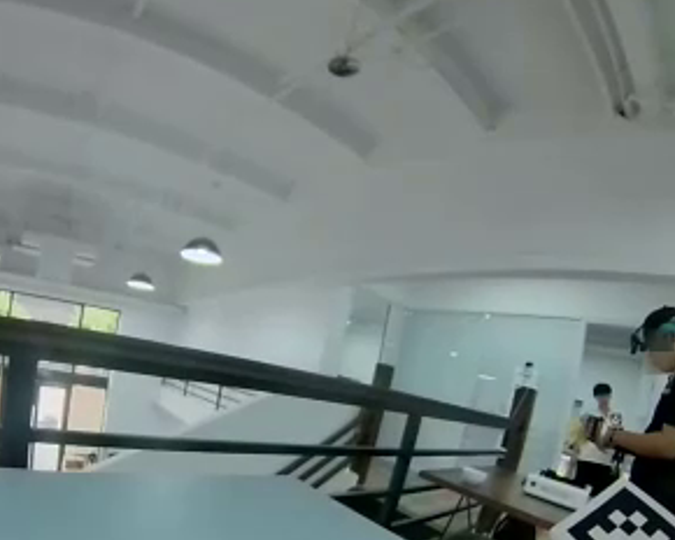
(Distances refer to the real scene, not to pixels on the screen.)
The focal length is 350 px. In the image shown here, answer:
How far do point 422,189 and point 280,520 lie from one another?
385.6 centimetres

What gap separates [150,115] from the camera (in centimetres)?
386.1

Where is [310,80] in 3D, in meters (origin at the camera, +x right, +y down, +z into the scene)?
(-0.173, -1.872, 3.584)

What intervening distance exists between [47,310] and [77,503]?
7.370 metres

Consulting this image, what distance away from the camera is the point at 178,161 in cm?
460.7

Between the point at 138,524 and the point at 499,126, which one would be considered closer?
the point at 138,524

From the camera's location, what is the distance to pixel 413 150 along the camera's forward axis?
4192 millimetres

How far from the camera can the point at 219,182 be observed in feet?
16.889

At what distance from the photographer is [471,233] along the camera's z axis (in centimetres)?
349.1

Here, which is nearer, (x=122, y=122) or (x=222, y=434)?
(x=222, y=434)

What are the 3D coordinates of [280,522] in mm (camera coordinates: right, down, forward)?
(-76, 436, 508)

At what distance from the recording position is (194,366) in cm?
72.4

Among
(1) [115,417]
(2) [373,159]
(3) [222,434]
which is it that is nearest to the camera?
(3) [222,434]

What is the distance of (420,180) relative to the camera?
4.061 metres

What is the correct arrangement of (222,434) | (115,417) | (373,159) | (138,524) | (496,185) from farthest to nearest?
1. (115,417)
2. (373,159)
3. (496,185)
4. (222,434)
5. (138,524)

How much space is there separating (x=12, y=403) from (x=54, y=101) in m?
4.426

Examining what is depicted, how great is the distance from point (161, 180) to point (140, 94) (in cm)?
154.2

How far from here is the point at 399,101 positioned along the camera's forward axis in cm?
370.4

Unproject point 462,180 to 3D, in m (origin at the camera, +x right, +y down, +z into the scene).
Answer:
(1.219, -0.897, 3.732)

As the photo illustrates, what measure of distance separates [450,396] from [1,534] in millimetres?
5220

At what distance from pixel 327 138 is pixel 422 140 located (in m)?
1.046

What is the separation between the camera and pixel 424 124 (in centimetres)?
393.4
